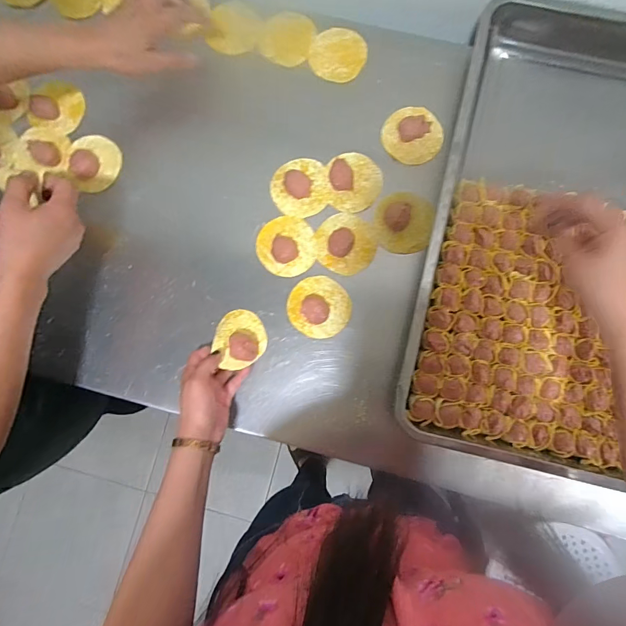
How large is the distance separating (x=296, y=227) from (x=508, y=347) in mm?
319

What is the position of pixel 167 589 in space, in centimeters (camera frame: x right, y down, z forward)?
(-12.8, 24.7, 34.5)

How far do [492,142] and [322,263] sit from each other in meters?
0.490

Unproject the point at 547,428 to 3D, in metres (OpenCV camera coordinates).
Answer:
(0.284, 0.139, 0.437)

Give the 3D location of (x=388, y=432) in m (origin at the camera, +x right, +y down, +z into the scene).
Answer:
(0.100, 0.154, 0.485)

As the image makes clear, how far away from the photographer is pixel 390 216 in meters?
0.517

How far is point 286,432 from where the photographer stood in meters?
0.501

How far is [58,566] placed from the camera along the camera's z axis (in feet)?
4.679

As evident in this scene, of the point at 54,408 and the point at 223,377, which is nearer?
the point at 223,377

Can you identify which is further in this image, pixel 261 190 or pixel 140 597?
pixel 261 190

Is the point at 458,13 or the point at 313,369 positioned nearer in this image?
the point at 313,369

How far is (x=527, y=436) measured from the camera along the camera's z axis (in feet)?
1.429

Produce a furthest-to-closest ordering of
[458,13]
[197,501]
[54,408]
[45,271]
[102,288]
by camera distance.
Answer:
1. [458,13]
2. [54,408]
3. [102,288]
4. [45,271]
5. [197,501]

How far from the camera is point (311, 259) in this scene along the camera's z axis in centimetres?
53.0

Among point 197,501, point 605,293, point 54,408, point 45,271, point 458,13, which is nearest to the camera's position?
point 605,293

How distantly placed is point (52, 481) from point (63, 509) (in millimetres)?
129

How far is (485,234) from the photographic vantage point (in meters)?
0.472

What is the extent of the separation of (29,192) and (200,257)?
0.190 meters

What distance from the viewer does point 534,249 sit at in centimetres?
46.3

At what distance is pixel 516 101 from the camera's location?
68.9 cm

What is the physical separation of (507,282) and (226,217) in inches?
15.23

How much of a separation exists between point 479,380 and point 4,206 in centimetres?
54.4

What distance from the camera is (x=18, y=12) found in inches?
24.68
